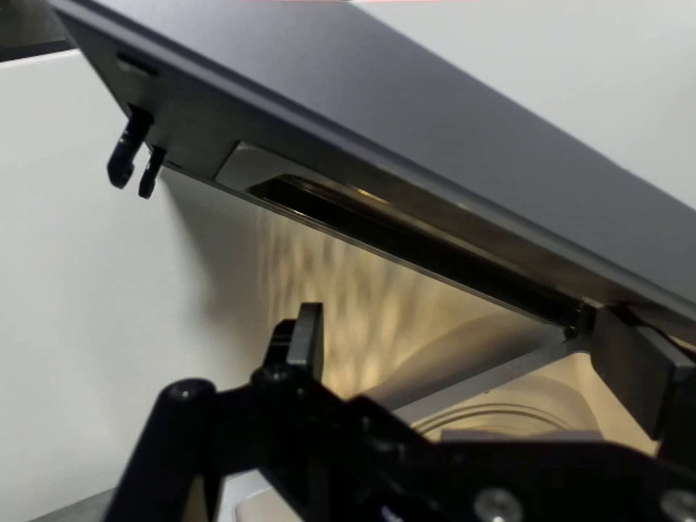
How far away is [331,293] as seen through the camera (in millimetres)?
369

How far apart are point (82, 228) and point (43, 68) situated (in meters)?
0.10

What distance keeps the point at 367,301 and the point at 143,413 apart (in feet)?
0.57

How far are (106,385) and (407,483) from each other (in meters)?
0.31

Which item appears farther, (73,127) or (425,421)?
(425,421)

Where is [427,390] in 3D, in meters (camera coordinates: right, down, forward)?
(0.064, 0.105, 0.401)

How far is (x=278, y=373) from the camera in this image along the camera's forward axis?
0.12 meters

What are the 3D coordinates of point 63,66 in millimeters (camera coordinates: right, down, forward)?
(-172, -118, 305)

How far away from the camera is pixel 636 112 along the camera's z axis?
1.455ft

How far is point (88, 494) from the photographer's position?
0.33m

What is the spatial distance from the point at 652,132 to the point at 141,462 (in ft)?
1.66

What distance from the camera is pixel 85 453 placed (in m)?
0.33

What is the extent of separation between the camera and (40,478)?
321 millimetres

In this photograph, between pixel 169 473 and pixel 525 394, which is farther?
pixel 525 394

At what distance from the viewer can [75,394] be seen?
32.3 cm

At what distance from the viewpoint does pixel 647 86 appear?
445 millimetres

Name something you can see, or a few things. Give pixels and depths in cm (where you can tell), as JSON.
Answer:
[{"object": "door", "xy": [423, 138]}, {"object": "microwave", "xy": [543, 388], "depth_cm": 37.8}]

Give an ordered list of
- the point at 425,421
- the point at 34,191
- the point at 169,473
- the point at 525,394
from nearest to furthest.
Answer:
the point at 169,473, the point at 34,191, the point at 425,421, the point at 525,394
